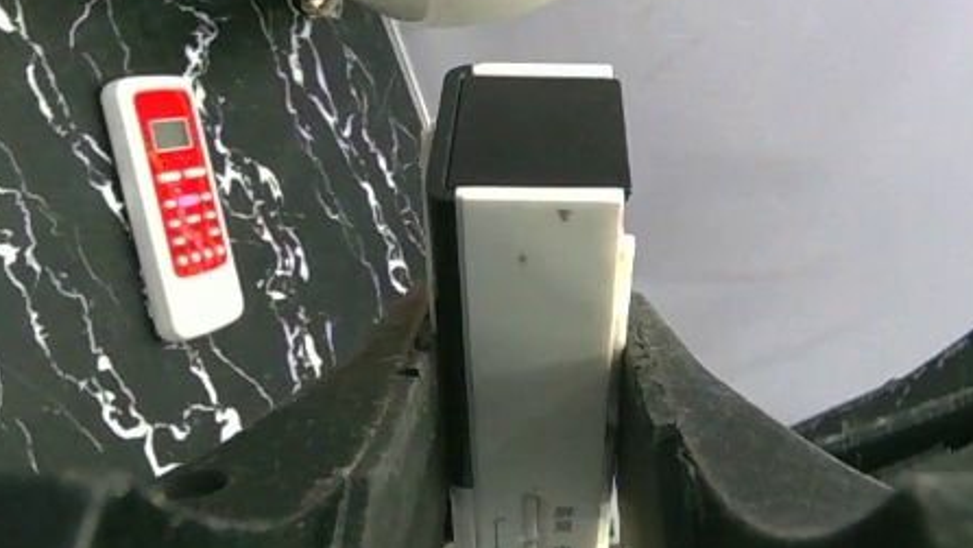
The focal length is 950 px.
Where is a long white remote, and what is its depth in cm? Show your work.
Pixel: (149, 103)
Opposite edges: (142, 76), (204, 335)
Apparent span = √((204 - 142)² + (335 - 76)²) = 266 px
Actual span ≈ 13.5 cm
Distance from the camera = focal length · actual span / apparent span = 950 · 13.5 / 266 = 48.2 cm
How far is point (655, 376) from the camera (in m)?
0.10
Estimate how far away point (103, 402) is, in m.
0.43
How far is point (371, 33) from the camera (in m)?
0.74
